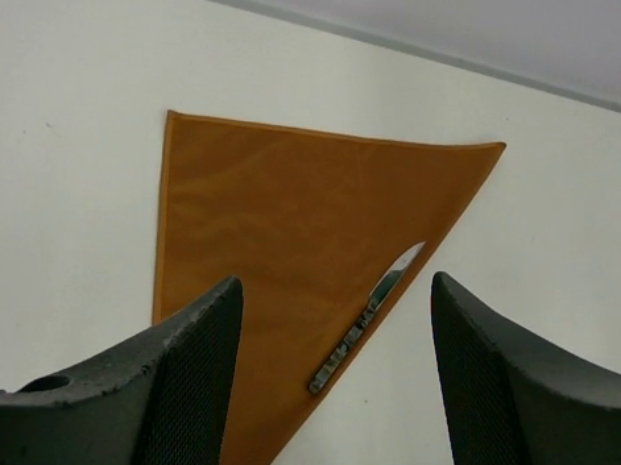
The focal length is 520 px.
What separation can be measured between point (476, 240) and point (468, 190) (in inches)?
2.83

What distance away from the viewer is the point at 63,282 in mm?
492

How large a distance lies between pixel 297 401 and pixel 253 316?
95 millimetres

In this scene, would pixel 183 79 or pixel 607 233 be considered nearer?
pixel 183 79

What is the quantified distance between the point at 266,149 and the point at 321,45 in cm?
19.6

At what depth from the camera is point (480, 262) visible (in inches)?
26.28

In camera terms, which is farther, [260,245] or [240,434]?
[260,245]

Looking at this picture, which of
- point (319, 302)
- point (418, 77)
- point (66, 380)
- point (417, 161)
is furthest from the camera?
point (418, 77)

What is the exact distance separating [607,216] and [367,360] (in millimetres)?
489

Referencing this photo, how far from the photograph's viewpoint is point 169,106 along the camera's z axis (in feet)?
1.95

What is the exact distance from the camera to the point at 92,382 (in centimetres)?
7.6

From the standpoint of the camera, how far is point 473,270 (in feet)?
2.16

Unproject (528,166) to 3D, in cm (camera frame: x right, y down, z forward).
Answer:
(33.1, -10.0, 76.4)

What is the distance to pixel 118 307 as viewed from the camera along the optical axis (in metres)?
0.50

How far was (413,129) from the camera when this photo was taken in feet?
2.33

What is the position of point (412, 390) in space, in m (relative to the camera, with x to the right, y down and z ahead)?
(0.113, 0.175, 0.572)

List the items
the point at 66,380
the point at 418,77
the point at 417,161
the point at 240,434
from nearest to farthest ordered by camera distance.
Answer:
the point at 66,380 < the point at 240,434 < the point at 417,161 < the point at 418,77

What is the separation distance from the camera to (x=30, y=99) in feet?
1.78

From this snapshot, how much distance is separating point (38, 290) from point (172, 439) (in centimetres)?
45.2

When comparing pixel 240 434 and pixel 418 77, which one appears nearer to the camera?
pixel 240 434

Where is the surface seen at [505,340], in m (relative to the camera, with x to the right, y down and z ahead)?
(0.035, 0.020, 0.092)

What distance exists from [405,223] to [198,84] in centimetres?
30.4

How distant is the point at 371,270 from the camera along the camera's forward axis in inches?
23.88
